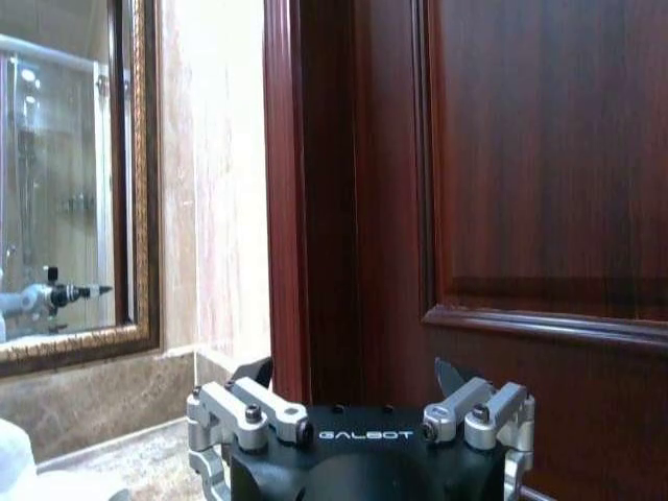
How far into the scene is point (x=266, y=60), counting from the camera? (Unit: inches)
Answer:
20.4
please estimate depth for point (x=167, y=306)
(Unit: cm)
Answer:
78.4
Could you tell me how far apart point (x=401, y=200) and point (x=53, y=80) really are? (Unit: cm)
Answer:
235.7
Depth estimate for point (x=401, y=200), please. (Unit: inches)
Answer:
18.5
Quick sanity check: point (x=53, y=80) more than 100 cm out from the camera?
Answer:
yes
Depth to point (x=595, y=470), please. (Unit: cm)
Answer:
30.5
